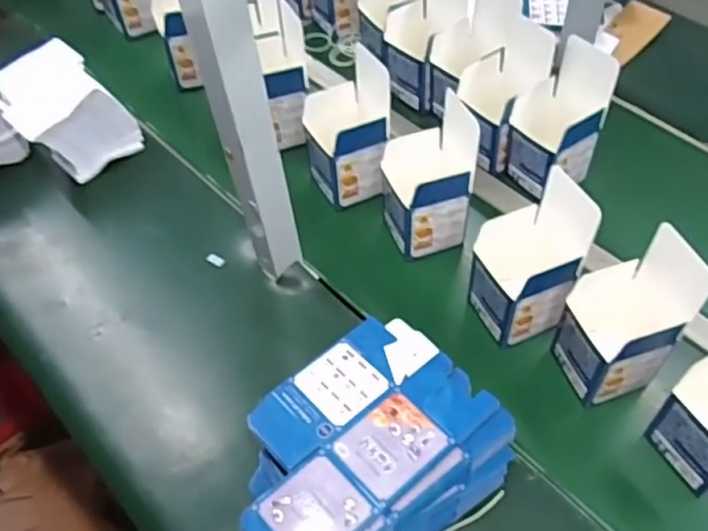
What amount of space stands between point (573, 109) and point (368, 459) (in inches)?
20.04

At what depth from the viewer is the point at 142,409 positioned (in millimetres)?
728

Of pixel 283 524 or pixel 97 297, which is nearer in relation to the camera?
pixel 283 524

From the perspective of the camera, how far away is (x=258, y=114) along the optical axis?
1.979 ft

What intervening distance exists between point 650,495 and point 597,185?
0.419 meters

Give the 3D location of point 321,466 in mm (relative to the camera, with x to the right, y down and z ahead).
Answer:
(-27, 176, 549)

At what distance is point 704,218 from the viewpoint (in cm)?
79.4

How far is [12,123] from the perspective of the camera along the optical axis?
844 millimetres

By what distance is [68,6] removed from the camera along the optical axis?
3.801 feet

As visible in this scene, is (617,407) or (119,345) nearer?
(617,407)

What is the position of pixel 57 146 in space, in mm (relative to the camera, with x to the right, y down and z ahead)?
(-368, -146, 846)

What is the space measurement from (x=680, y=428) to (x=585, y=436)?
122mm

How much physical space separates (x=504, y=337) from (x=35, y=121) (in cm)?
63.1

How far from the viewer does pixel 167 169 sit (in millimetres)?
905

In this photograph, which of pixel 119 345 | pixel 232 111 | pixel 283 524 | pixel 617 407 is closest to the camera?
pixel 283 524

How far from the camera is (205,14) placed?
52.0 centimetres

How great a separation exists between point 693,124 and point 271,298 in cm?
68.1

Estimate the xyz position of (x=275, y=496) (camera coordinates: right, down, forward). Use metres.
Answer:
(-0.066, 0.197, 0.536)

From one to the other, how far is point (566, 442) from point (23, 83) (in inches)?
32.90

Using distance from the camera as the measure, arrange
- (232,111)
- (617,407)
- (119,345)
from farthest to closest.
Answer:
(119,345) → (617,407) → (232,111)

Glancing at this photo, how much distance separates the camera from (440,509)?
0.554 m

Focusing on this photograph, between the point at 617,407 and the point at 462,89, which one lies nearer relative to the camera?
the point at 617,407

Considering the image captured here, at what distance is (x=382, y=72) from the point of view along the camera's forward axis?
74.9cm
